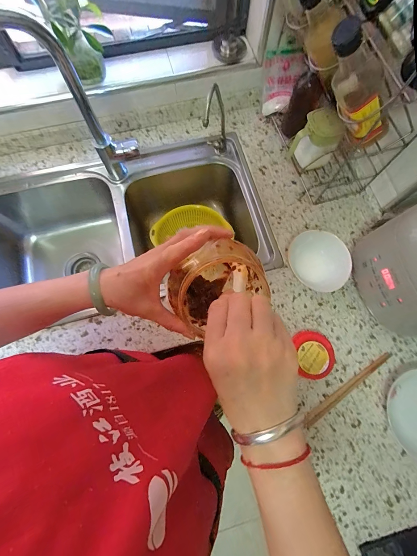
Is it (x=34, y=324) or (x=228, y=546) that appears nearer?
(x=34, y=324)

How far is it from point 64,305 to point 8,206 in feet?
1.848

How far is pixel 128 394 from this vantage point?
31.1cm

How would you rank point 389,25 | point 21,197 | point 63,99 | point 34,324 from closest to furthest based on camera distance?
point 34,324 → point 389,25 → point 63,99 → point 21,197

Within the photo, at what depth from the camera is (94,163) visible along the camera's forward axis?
658 millimetres

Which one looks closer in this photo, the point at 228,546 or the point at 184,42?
the point at 184,42

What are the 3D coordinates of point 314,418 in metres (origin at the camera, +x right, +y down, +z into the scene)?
(0.209, 0.278, 0.504)

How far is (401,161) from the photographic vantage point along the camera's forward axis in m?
0.508

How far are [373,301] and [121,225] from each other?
0.627 meters

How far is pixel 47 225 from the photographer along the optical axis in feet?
2.569

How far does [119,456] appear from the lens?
0.234m

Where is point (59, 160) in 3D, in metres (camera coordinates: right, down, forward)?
(-0.384, -0.302, 0.658)

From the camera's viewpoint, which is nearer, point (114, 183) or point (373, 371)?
point (373, 371)

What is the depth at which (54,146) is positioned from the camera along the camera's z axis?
0.670m

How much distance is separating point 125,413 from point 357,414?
1.552ft

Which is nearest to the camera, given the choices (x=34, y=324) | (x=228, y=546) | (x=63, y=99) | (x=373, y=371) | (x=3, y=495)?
(x=3, y=495)

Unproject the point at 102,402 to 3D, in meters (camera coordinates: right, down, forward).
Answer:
(-0.109, 0.129, 0.264)

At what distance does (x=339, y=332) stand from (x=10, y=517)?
574 mm

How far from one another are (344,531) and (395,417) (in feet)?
0.858

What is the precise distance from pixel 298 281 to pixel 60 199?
0.674 m

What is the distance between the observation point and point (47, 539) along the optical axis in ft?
0.498

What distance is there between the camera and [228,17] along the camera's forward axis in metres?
0.632

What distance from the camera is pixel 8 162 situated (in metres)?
0.657
